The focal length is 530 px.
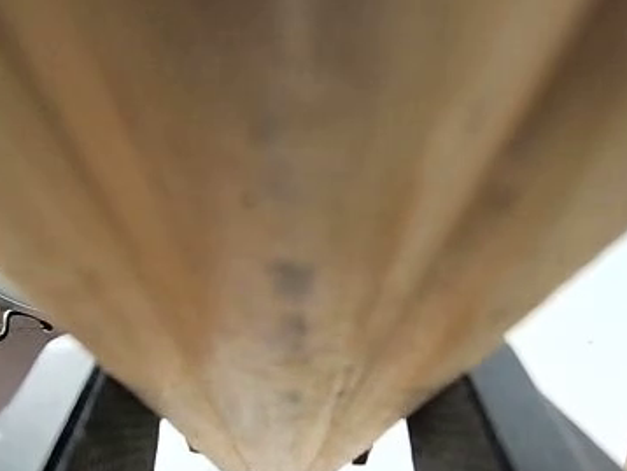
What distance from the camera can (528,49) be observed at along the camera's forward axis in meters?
0.040

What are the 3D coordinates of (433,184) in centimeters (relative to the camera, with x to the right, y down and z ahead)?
(1.1, -0.4, 4.9)

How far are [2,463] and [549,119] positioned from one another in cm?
6.5

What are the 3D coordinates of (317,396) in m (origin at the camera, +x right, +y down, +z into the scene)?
(0.001, 0.021, 0.068)

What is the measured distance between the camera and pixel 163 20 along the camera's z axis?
0.121 feet

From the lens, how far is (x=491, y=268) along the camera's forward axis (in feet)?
0.184

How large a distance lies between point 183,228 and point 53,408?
3.3cm

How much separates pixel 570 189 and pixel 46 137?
1.83 inches

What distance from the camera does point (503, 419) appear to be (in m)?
0.063

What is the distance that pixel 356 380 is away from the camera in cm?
6.6

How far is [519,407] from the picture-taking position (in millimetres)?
65

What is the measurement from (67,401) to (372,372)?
3.8 centimetres

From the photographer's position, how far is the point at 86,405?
64mm

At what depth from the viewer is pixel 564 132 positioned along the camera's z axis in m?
0.046

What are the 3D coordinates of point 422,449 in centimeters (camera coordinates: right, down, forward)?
(1.7, 3.3, 7.9)

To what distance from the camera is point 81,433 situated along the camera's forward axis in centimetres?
6.2
